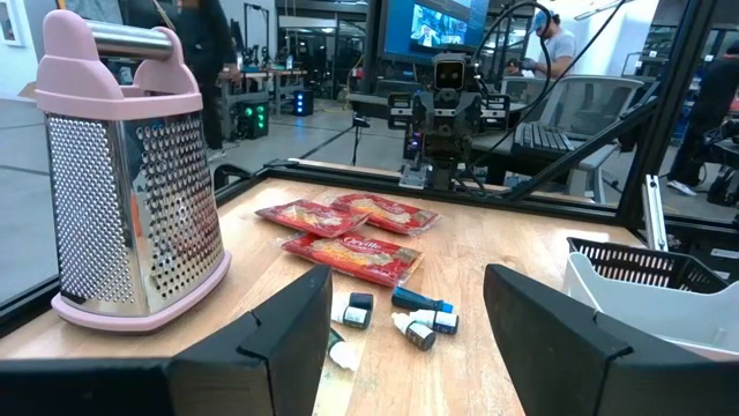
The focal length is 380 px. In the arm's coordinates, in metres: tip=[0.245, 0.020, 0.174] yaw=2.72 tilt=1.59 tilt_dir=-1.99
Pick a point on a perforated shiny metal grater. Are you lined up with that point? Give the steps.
Perforated shiny metal grater: pixel (136, 198)
Going straight down, the gripper lands: below the picture
Error right in the picture ≈ -0.196 m
Error up in the picture ≈ 0.184 m
Picture right, in the arm's axes = (cos(yaw), sin(yaw)) = (cos(2.72), sin(2.72)) = (-0.912, 0.409)
Picture up, in the arm's axes = (-sin(yaw), cos(yaw)) = (-0.409, -0.912)
Move = error right · picture right + error up · picture up = -0.196 · (-0.912, 0.409) + 0.184 · (-0.409, -0.912) = (0.103, -0.248) m
Target = tip + move = (0.245, 0.020) + (0.103, -0.248) = (0.348, -0.228) m
Distance to move = √(0.103² + (-0.248)²) = 0.269 m
Lined up (within 0.02 m)? 0.269 ≥ 0.02, so no
